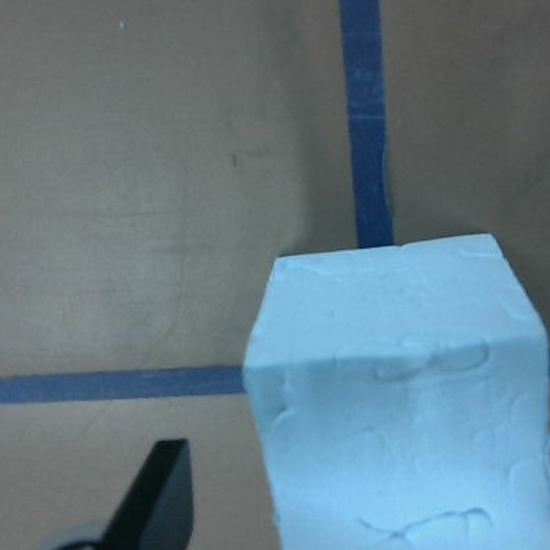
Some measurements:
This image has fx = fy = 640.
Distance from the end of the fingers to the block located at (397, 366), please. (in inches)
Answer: 2 in
